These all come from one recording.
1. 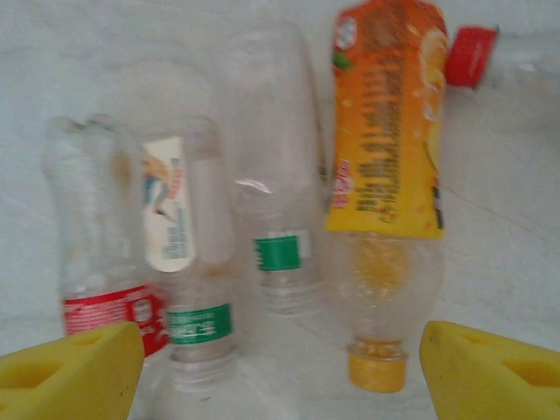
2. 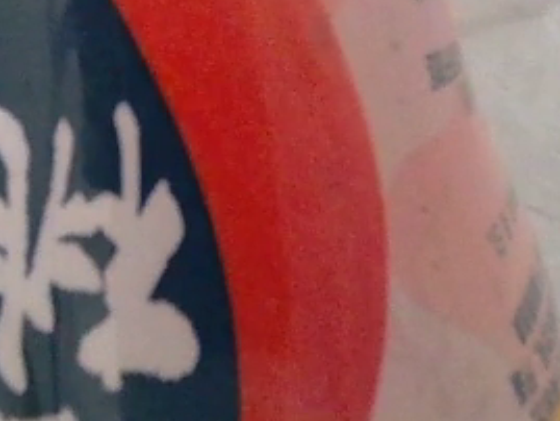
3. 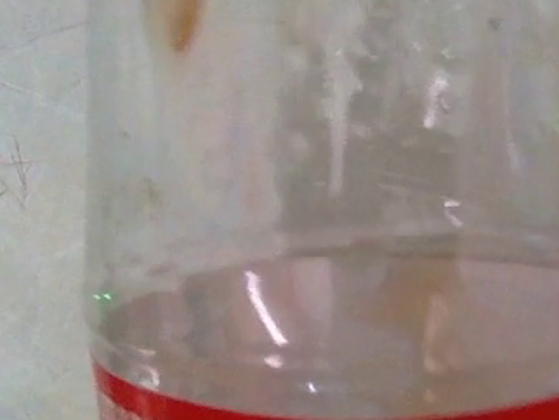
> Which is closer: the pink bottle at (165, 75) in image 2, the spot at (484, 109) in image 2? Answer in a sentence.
The pink bottle at (165, 75) in image 2 is in front.
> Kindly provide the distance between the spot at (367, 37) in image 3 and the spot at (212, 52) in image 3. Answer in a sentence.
That's roughly 2.6 cm.
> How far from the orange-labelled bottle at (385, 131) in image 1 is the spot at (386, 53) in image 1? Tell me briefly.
3.8 cm
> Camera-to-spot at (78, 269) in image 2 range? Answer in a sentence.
The camera is 5.4 cm from the spot at (78, 269) in image 2.
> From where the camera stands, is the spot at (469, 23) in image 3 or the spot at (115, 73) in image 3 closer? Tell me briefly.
the spot at (469, 23) in image 3
